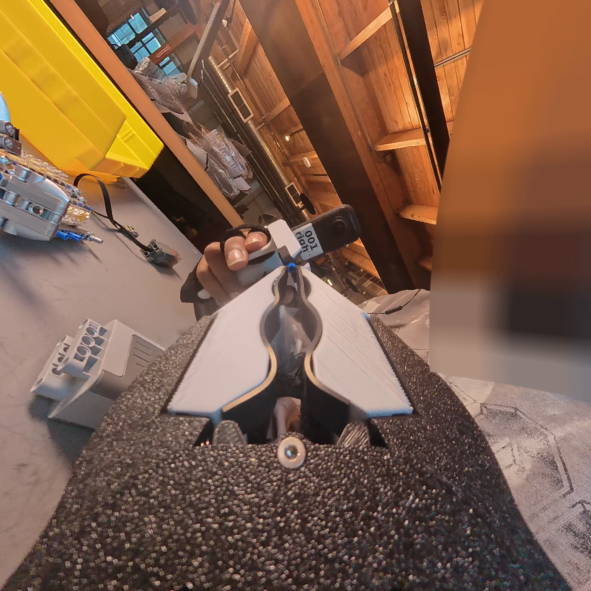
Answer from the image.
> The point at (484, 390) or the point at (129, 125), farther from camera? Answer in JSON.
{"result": "point at (129, 125)"}
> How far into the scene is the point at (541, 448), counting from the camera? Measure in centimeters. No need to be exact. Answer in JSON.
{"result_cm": 18}
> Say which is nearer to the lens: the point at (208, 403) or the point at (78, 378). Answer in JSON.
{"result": "point at (208, 403)"}
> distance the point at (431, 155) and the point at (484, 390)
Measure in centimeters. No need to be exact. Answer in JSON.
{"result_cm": 344}
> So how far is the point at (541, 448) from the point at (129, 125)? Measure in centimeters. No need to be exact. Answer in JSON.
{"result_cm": 68}
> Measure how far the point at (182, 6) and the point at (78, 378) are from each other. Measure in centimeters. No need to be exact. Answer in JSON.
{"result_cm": 504}
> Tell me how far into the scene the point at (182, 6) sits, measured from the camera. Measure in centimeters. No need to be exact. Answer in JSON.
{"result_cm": 319}
